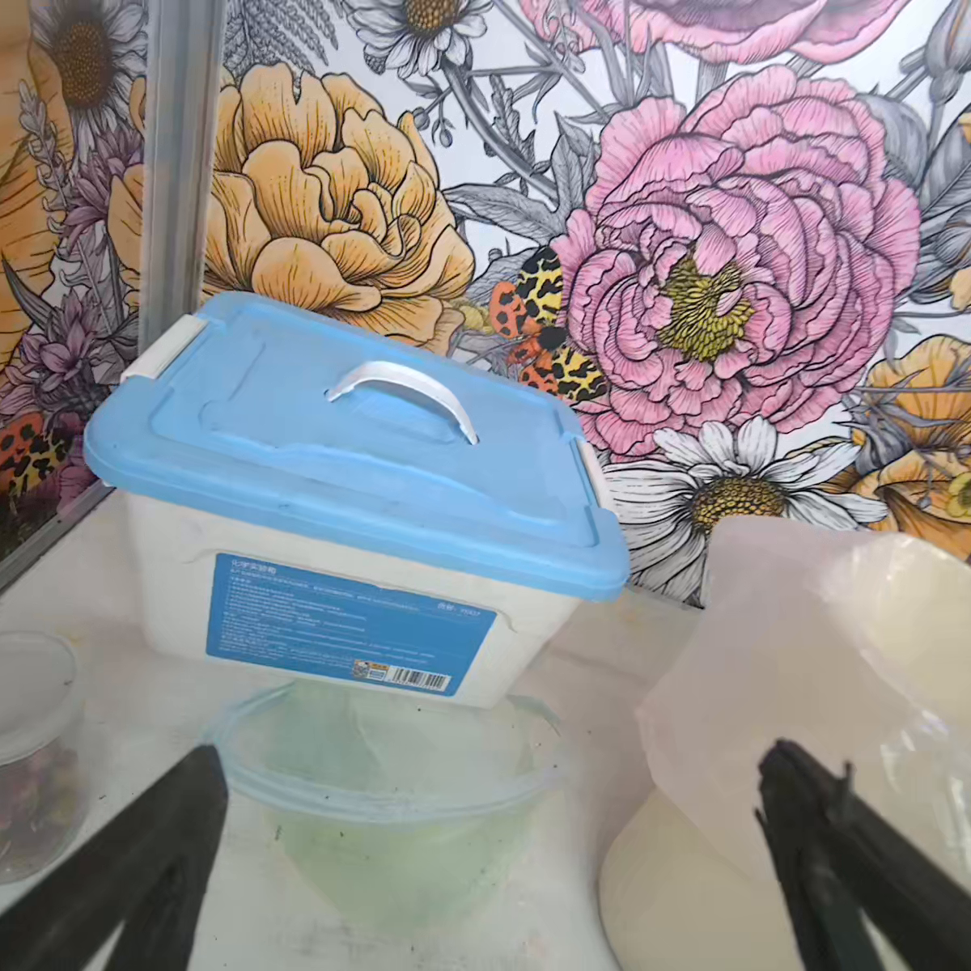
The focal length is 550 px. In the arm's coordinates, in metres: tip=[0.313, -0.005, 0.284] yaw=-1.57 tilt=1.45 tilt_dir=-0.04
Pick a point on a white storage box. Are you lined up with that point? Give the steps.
White storage box: at (375, 527)
Where the gripper would land, going straight down: below the picture
Gap right in the picture: about -0.031 m
Gap up in the picture: about 0.183 m
Picture right, in the arm's axes = (cos(yaw), sin(yaw)) = (cos(-1.57), sin(-1.57)) = (0.001, -1.000)
Picture up, in the arm's axes = (-sin(yaw), cos(yaw)) = (1.000, 0.001)
Move = gap right * picture right + gap up * picture up = -0.031 * (0.001, -1.000) + 0.183 * (1.000, 0.001) = (0.183, 0.031) m
Goal = tip + move = (0.313, -0.005) + (0.183, 0.031) = (0.496, 0.026) m
Length of the move = sqrt(0.183^2 + 0.031^2) = 0.186 m
Lined up (within 0.02 m)? 0.186 >= 0.02, so no
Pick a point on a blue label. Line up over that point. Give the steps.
Blue label: at (294, 618)
Where the gripper would land, going straight down: below the picture
Gap right in the picture: about -0.064 m
Gap up in the picture: about 0.193 m
Picture right, in the arm's axes = (cos(yaw), sin(yaw)) = (cos(-1.57), sin(-1.57)) = (0.001, -1.000)
Picture up, in the arm's axes = (-sin(yaw), cos(yaw)) = (1.000, 0.001)
Move = gap right * picture right + gap up * picture up = -0.064 * (0.001, -1.000) + 0.193 * (1.000, 0.001) = (0.193, 0.064) m
Goal = tip + move = (0.313, -0.005) + (0.193, 0.064) = (0.506, 0.059) m
Length of the move = sqrt(0.193^2 + 0.064^2) = 0.203 m
Lined up already (within 0.02 m)? 0.203 >= 0.02, so no
